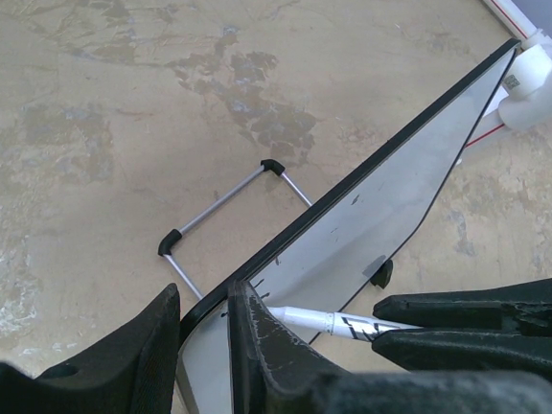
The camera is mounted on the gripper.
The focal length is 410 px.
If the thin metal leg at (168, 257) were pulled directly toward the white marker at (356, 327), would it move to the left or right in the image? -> right
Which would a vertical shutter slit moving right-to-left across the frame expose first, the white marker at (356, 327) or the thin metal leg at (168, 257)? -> the white marker
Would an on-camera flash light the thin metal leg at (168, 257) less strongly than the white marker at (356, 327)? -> yes
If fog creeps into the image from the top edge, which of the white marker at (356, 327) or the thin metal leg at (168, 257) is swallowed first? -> the thin metal leg
